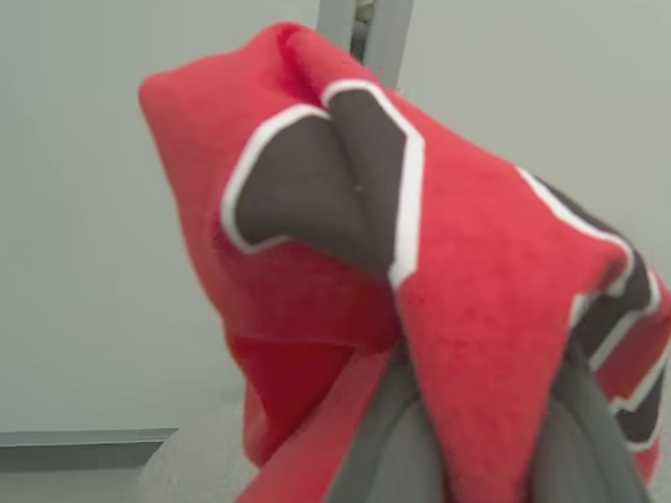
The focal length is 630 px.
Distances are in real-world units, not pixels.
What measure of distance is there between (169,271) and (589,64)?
0.50 metres

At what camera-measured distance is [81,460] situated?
2.621ft

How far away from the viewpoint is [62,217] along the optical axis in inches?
25.84

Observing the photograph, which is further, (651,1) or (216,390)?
(216,390)

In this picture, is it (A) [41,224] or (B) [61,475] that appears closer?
(A) [41,224]

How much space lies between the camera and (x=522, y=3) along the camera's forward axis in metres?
0.59

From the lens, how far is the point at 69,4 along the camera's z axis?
22.07 inches

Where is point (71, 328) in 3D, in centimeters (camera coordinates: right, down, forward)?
(-27.0, 7.9, 72.2)

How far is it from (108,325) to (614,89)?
612 mm

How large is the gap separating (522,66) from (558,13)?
0.214 ft

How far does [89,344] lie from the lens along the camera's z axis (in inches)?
28.94

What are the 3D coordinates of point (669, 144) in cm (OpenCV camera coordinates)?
(40.6, -13.1, 69.8)

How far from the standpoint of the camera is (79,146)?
2.042ft

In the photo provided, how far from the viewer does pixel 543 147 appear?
0.68 meters

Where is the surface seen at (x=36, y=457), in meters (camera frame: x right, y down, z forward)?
(-0.333, 0.234, 0.796)

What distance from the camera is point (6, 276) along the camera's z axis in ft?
2.24

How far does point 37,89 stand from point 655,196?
2.229ft

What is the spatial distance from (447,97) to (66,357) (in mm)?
494

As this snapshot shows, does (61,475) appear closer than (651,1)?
No

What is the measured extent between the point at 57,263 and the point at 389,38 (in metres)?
0.40

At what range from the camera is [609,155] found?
696mm
